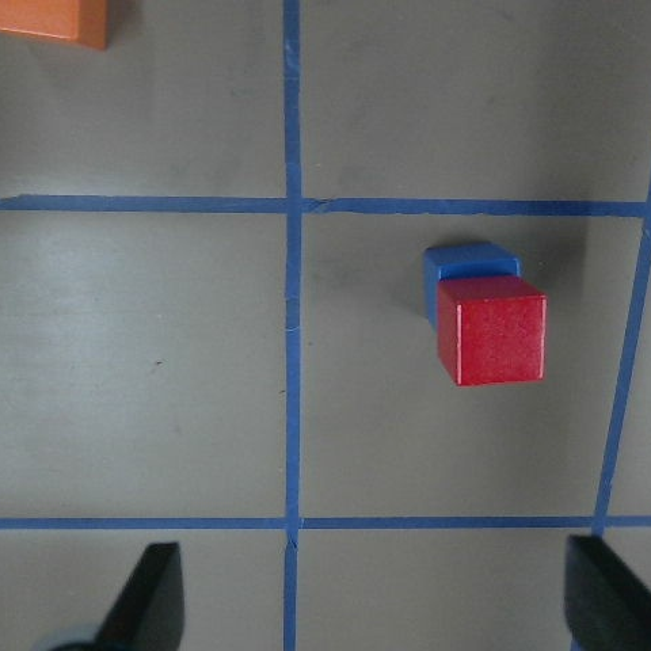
| finger-to-block near (490, 318) gap (cm) | 20.6 |
